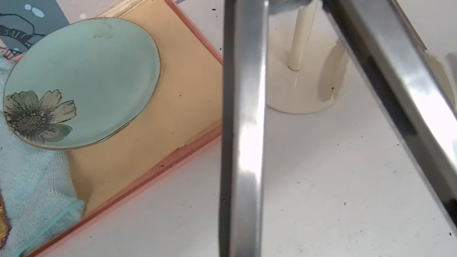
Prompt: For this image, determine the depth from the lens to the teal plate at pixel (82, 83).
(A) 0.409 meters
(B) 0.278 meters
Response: (A)

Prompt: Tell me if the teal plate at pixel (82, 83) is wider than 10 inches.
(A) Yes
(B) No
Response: (B)

